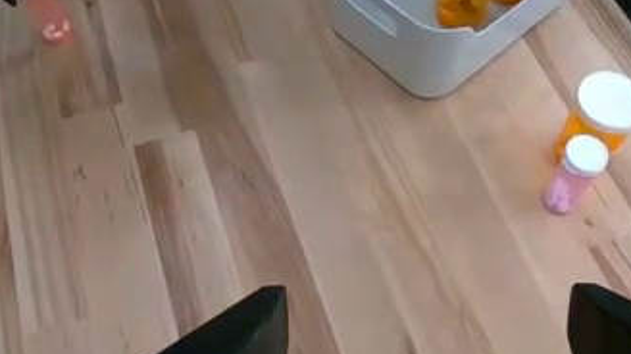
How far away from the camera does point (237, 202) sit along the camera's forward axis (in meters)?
0.43

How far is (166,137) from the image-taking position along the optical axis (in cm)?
45.5

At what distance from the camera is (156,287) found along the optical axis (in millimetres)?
397

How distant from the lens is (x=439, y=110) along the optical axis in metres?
0.46

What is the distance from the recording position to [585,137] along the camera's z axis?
1.215ft

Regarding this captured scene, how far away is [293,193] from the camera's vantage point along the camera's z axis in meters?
0.43

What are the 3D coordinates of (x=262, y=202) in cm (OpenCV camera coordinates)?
(-3.4, 1.8, 42.5)

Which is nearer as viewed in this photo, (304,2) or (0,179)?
(0,179)

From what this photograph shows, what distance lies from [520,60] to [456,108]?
72 mm

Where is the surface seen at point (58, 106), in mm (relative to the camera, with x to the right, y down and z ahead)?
(-184, -50, 472)

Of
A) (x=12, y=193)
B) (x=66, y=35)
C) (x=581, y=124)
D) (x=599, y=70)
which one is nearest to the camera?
(x=581, y=124)

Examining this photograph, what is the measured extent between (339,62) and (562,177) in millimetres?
192

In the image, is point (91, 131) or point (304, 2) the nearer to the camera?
point (91, 131)

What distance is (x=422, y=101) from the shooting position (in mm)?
464

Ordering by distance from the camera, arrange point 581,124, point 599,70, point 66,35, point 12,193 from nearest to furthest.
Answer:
point 581,124 → point 12,193 → point 599,70 → point 66,35

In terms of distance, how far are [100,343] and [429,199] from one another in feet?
0.74

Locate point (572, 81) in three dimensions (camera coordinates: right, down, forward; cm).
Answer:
(19.9, -7.4, 46.8)

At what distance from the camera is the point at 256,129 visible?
1.496 feet

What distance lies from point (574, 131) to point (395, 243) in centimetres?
13.9

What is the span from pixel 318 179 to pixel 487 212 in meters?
0.12

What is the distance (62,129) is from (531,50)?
1.173 ft

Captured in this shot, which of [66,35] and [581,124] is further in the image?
[66,35]

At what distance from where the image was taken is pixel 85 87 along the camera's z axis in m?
0.48
